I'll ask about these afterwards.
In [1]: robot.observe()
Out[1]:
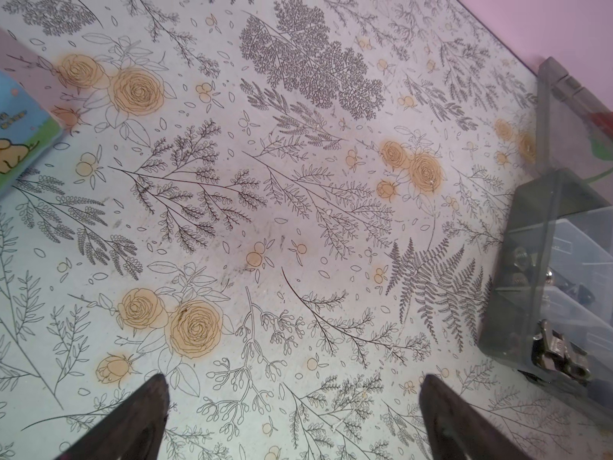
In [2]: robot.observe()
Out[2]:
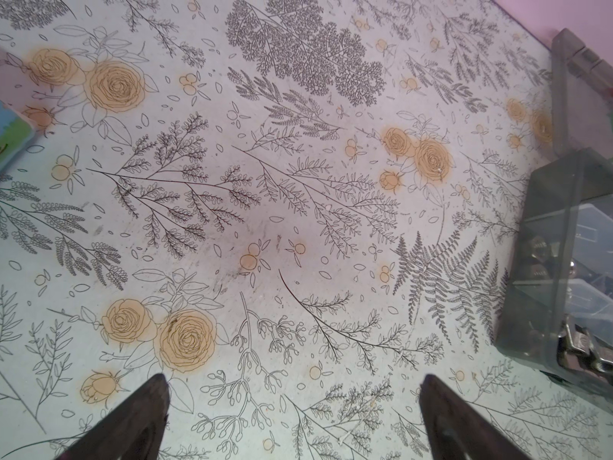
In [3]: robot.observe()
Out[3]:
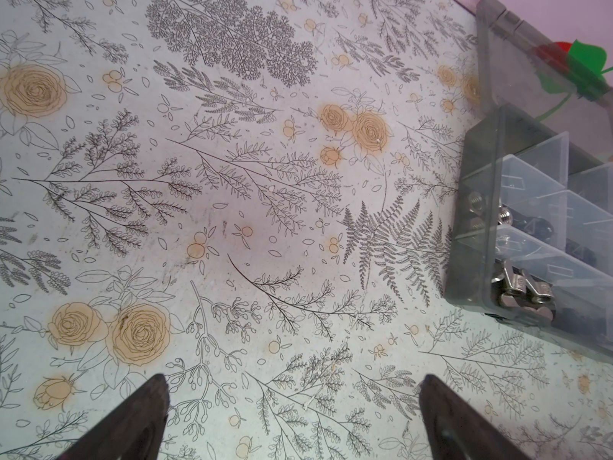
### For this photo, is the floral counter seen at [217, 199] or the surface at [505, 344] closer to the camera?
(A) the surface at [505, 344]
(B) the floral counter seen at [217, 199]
(B) the floral counter seen at [217, 199]

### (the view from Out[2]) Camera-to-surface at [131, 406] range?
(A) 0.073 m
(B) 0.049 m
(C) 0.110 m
(A) 0.073 m

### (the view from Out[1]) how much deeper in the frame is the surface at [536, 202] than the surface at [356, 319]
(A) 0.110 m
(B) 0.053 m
(B) 0.053 m

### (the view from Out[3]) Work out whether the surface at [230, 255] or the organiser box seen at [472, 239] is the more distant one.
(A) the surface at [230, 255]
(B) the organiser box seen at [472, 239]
(B) the organiser box seen at [472, 239]

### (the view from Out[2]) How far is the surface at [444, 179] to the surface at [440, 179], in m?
0.004 m

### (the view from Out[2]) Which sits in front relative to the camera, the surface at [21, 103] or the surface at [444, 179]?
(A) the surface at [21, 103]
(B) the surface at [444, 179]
(A) the surface at [21, 103]

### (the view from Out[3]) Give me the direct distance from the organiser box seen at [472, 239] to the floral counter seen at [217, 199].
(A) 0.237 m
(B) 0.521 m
(A) 0.237 m

